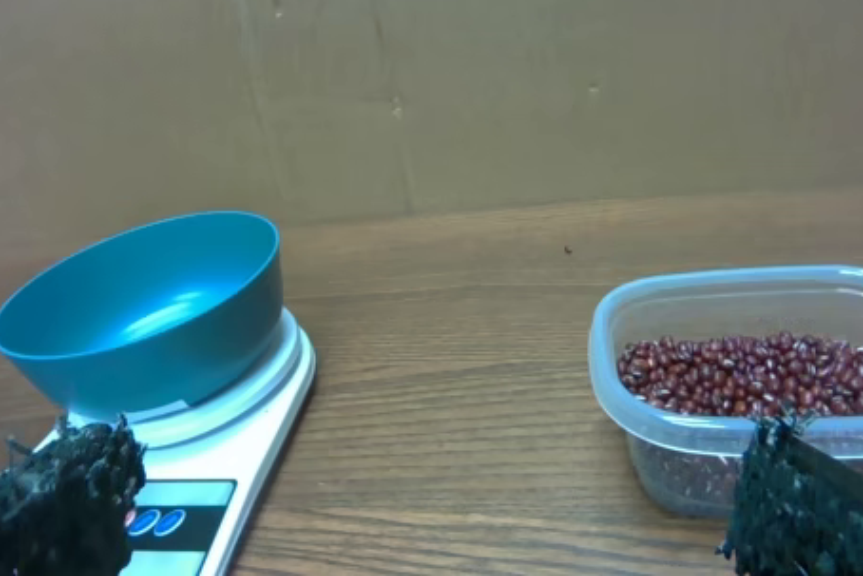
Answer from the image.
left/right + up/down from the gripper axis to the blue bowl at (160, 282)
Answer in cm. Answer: To line the gripper up with the blue bowl at (160, 282) in its own frame, it should move 21 centimeters to the left and 15 centimeters down.
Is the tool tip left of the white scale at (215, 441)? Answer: no
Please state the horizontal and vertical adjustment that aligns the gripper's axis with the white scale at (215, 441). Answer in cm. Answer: The sideways and vertical offset from the gripper's axis to the white scale at (215, 441) is 13 centimeters to the left and 18 centimeters down.
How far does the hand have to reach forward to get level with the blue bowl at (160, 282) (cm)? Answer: The blue bowl at (160, 282) is 32 centimeters ahead.
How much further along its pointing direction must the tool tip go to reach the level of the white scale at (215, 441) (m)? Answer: It's 0.19 meters.
